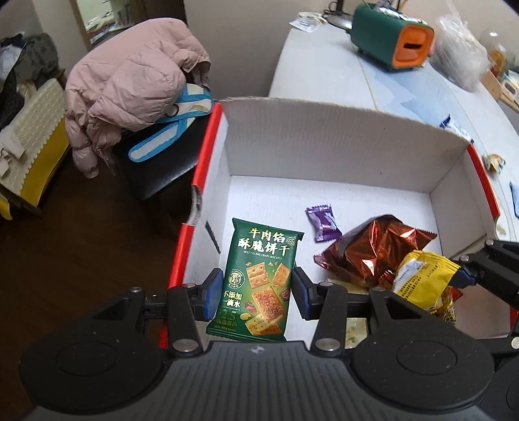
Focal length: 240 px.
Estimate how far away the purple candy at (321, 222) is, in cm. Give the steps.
True span ≈ 2.4 cm
Edge pixels: (312, 226), (334, 219)
Span in pixels = sqrt((334 - 312)^2 + (226 - 219)^2) = 23 px
Distance from the camera = focal length * true span / span in pixels = 240 * 2.4 / 23 = 25.0 cm
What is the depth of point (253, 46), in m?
0.891
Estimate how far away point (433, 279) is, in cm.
11.8
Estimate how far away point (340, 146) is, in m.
0.230
